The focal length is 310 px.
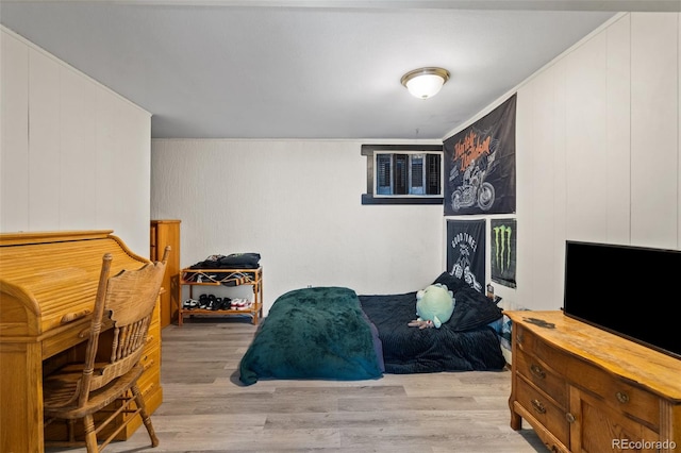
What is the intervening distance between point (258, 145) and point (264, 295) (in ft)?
6.80

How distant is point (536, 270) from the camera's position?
244 cm

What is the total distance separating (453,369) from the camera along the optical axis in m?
2.68

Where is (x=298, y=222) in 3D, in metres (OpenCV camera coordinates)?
(-0.59, -0.05, 4.39)

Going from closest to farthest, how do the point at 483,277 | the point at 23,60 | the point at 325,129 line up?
the point at 23,60 < the point at 483,277 < the point at 325,129

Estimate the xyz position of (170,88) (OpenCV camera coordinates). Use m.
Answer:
(-1.44, -1.17, 2.67)

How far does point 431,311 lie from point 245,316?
2.57 m

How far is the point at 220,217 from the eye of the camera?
4.34m

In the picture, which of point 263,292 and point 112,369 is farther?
point 263,292

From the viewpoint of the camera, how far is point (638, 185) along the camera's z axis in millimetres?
1621

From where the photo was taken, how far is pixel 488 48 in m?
2.02

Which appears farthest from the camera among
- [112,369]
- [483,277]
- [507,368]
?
[483,277]

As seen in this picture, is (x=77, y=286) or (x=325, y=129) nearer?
(x=77, y=286)

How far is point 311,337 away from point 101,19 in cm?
251

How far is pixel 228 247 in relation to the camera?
436 cm

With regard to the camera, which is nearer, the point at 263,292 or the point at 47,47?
the point at 47,47

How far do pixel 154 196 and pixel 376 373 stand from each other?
12.1 feet

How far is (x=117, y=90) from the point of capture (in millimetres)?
2730

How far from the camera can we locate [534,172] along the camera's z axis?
2457 millimetres

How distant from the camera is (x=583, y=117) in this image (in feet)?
6.48

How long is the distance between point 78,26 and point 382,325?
309 cm

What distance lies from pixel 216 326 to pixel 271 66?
10.1ft

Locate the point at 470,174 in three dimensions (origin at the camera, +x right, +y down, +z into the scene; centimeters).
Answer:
(144, -57, 349)
